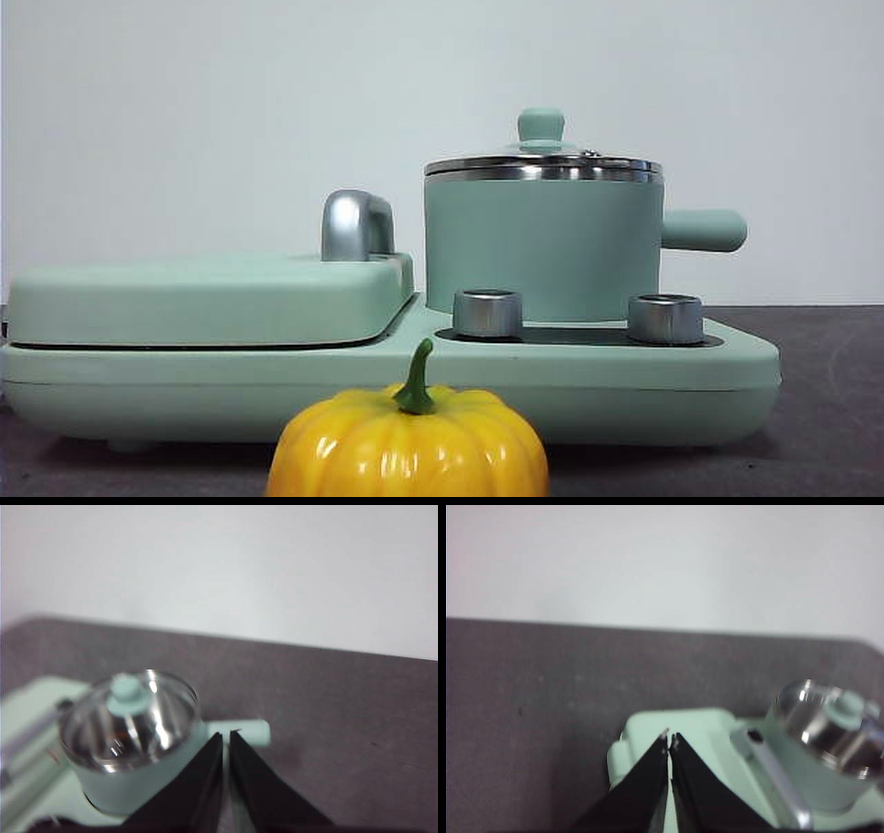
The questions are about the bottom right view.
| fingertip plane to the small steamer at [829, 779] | 18.5 cm. |
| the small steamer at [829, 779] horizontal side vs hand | Right. |
